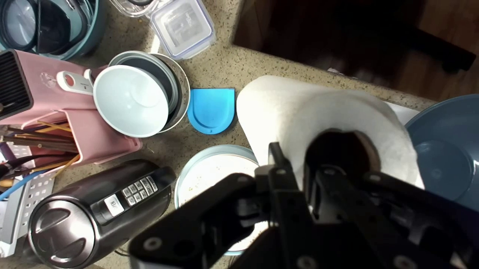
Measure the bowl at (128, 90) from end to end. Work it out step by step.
Actual size ≈ 14.7 cm
Edge pixels: (93, 94), (167, 108)
Size in the image = sqrt((167 - 93)^2 + (108 - 94)^2) = 75 px
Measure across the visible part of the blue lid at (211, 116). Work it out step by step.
Actual size ≈ 10.2 cm
Edge pixels: (211, 88), (211, 134)
Size in the image = 134 - 88 = 46 px
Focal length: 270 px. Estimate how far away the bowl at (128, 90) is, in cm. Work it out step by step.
Distance = focal length * actual size / size in the image = 270 * 14.7 / 75 = 52.9 cm
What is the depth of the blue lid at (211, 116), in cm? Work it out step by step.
Distance = focal length * actual size / size in the image = 270 * 10.2 / 46 = 59.9 cm
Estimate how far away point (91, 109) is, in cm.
55.3
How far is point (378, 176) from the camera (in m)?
0.12
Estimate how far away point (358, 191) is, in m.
0.11
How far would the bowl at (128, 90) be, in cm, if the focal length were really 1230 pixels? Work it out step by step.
Distance = focal length * actual size / size in the image = 1230 * 14.7 / 75 = 241.1 cm
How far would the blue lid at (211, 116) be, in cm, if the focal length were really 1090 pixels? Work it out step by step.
Distance = focal length * actual size / size in the image = 1090 * 10.2 / 46 = 241.7 cm
